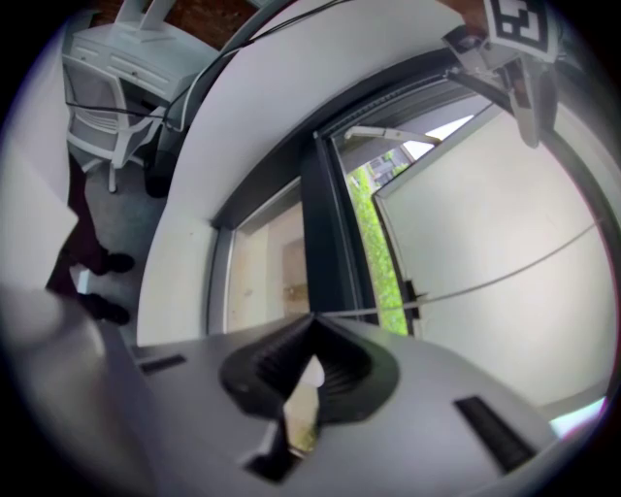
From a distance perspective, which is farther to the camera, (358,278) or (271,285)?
(271,285)

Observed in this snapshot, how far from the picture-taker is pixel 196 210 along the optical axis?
0.59 meters

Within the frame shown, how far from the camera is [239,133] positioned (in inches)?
13.40

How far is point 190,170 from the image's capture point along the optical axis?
1.337ft

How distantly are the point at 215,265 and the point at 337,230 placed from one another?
0.67 m

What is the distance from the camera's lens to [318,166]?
0.28 meters

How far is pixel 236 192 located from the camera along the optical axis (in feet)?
1.76

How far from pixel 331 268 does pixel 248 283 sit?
2.247ft

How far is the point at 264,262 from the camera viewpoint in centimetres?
81.6

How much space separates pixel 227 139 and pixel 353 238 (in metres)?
0.46

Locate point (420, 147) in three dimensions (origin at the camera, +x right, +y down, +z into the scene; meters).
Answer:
(0.331, -0.302, 0.342)

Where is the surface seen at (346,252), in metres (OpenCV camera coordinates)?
(0.044, 0.011, 0.190)

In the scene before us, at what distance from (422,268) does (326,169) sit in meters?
0.39

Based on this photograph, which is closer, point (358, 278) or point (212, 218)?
point (358, 278)

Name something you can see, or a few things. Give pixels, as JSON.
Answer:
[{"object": "white chair", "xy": [108, 88]}, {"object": "thin pull cord", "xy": [505, 277]}]

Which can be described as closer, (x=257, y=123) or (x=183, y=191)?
(x=257, y=123)

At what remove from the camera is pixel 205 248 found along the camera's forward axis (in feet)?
2.10

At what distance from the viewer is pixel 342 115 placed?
28.5 centimetres
